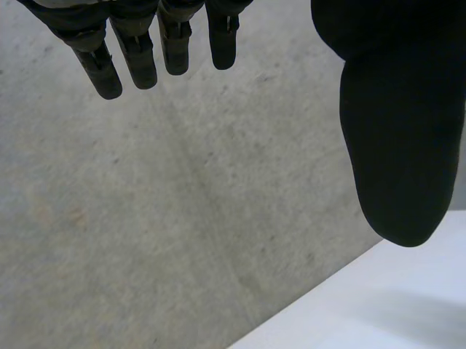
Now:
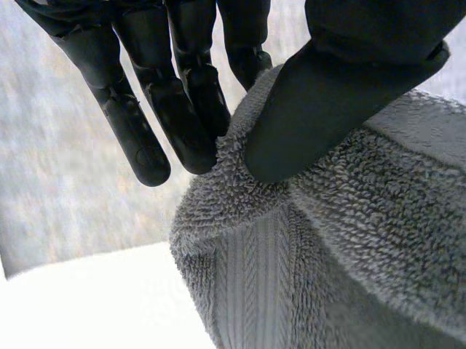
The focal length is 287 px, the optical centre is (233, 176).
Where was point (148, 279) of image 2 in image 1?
out of view
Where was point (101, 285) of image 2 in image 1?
out of view
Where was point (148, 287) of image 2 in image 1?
out of view
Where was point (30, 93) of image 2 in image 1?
out of view
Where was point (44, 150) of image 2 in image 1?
out of view
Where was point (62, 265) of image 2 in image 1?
out of view
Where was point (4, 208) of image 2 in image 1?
out of view
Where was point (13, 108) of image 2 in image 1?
out of view
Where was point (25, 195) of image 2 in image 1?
out of view
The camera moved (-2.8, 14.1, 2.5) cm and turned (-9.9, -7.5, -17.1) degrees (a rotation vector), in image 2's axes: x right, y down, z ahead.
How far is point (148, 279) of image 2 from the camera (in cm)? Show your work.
Match in image 1: out of view, so can't triangulate
Estimated depth ≈ 47.8 cm
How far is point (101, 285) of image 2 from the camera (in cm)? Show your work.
Match in image 1: out of view, so can't triangulate
Estimated depth ≈ 47.9 cm
